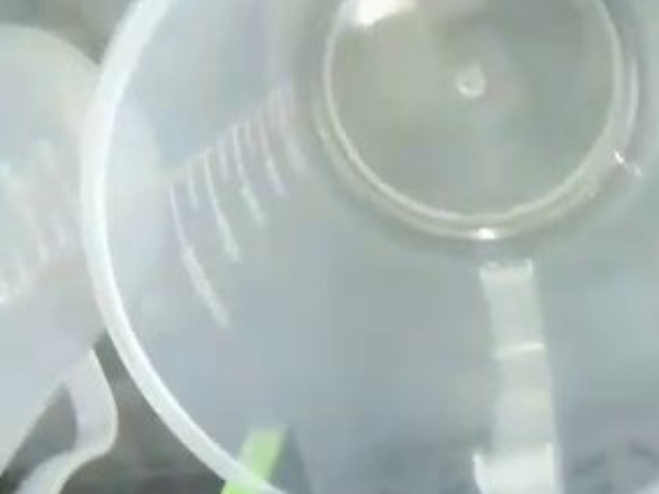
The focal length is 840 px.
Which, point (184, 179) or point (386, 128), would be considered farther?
point (386, 128)

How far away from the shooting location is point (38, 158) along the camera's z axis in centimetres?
16.7

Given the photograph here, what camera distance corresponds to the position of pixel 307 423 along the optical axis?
13.4 cm

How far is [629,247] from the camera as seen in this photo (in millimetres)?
171

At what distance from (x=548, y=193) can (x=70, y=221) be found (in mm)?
117

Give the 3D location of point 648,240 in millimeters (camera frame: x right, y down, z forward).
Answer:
(65, -1, 163)

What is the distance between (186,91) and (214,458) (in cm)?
5.4

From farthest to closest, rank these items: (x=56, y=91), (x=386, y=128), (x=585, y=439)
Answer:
(x=386, y=128)
(x=56, y=91)
(x=585, y=439)

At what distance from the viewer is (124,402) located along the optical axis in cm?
25.2

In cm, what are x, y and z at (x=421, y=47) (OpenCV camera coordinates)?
(2.2, -4.9, 20.3)

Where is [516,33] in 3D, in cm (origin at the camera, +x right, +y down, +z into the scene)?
(4.5, -5.2, 19.7)

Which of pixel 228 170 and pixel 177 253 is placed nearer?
pixel 177 253

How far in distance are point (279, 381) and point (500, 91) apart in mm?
102

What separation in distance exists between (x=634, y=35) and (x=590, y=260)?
0.056 metres

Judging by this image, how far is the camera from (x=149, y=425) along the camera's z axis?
255 mm

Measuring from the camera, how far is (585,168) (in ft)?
0.674

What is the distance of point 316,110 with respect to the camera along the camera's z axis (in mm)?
211

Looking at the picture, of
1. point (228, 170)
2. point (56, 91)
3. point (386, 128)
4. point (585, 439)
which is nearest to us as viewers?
point (585, 439)

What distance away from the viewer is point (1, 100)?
0.543 ft

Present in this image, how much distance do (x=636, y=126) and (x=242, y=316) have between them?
11.1 cm

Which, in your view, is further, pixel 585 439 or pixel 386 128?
pixel 386 128

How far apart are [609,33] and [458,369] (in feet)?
0.305

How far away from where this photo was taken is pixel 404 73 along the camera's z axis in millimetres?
206
